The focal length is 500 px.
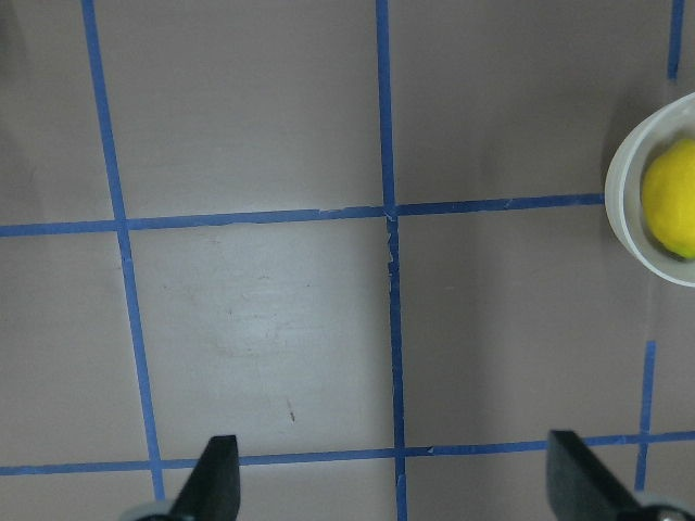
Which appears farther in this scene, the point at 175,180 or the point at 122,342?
the point at 122,342

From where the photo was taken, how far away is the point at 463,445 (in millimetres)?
496

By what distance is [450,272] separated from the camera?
460mm

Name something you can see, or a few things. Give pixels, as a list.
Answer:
- bowl (628, 201)

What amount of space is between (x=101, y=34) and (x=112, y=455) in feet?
1.278

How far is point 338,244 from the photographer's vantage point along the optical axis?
45.4cm

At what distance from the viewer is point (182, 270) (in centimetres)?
45.8

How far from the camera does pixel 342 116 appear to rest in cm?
43.0

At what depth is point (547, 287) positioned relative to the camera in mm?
463

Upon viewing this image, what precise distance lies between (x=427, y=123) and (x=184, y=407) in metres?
0.349

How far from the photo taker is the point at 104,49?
417 mm

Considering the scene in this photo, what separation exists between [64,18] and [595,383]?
57.2 centimetres

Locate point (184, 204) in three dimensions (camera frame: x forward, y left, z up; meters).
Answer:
(0.445, 0.147, 0.051)

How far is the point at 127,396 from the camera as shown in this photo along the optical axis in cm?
48.4

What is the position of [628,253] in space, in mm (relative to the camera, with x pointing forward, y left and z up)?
(458, -253, 8)

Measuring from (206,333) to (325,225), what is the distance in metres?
0.151

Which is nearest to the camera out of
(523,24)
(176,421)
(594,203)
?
(523,24)

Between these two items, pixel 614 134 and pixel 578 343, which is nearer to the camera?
pixel 614 134
